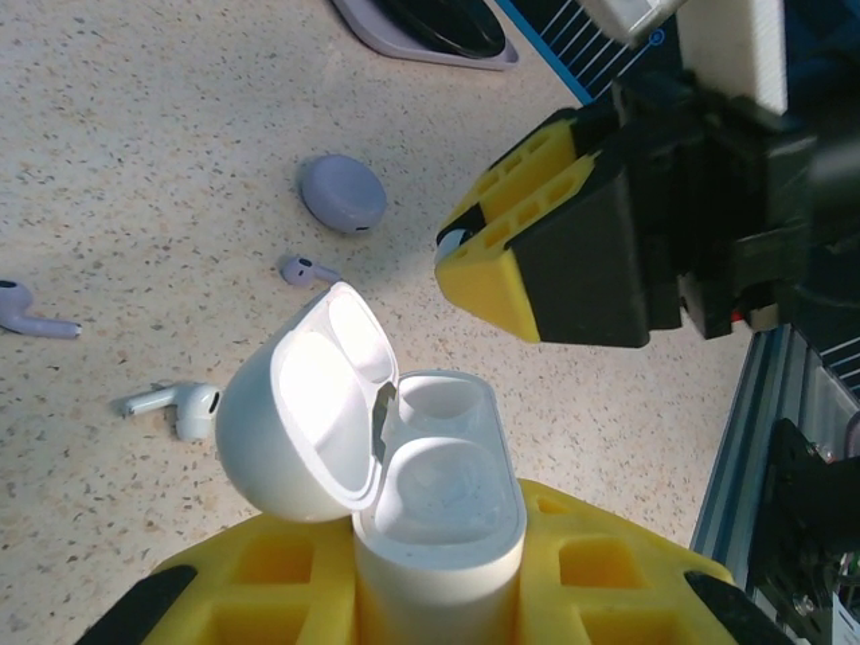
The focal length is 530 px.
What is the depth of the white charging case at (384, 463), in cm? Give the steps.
Real size ≈ 4.5 cm
Opposite edges: (275, 333), (513, 615)
Size in pixels = √((513 − 275)² + (615 − 333)²) = 369 px
Depth = focal length × real size ÷ size in pixels = 530 × 4.5 ÷ 369 = 6.5 cm
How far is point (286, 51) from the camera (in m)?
0.354
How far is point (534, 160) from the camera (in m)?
0.184
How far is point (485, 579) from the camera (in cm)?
5.7
